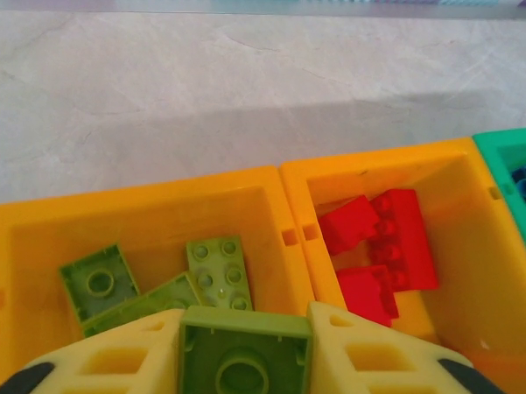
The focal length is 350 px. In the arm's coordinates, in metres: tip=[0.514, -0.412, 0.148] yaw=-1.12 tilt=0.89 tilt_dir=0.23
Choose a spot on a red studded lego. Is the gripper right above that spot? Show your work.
Red studded lego: pixel (365, 285)
Where the gripper would land: (243, 325)
Offset right in the image ~ 0.073 m
Offset up in the image ~ 0.020 m
Image right, in the arm's axes = (cos(yaw), sin(yaw)) = (cos(-1.12), sin(-1.12)) = (0.436, -0.900)
Image up, in the arm's axes = (-sin(yaw), cos(yaw)) = (0.900, 0.436)
Move = offset right * image right + offset up * image up = 0.073 * (0.436, -0.900) + 0.020 * (0.900, 0.436) = (0.050, -0.057) m
New position = tip + move = (0.514, -0.412) + (0.050, -0.057) = (0.564, -0.469) m
Distance to move = sqrt(0.050**2 + (-0.057)**2) = 0.076 m
Lined up (within 0.02 m)? 0.076 >= 0.02, so no
